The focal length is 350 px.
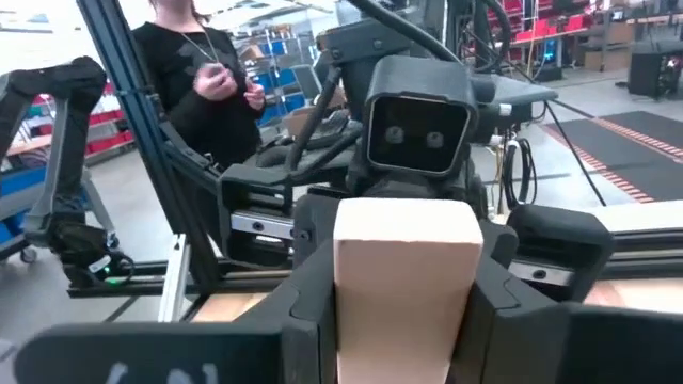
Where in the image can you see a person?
(203,86)

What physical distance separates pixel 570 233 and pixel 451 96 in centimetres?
8.5

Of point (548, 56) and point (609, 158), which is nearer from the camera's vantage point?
point (609, 158)

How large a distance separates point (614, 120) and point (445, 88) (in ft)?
14.102

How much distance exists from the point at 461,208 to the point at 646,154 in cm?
342.4

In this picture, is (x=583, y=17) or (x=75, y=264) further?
(x=583, y=17)

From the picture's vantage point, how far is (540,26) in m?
4.365

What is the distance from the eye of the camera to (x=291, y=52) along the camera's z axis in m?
4.449

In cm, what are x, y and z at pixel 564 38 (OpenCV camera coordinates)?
(279.5, -197.9, 436.1)

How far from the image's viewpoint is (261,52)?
14.442 ft

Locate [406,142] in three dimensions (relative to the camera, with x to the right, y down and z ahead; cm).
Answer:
(2.7, -2.3, 15.3)

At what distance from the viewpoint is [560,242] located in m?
0.161

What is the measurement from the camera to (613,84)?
181.70 inches

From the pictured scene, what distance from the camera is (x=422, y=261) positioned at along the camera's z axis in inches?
2.79

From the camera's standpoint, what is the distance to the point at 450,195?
0.542 ft

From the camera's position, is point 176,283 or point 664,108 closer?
point 176,283

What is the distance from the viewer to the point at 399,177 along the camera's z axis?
161 mm

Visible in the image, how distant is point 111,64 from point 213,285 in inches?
12.82
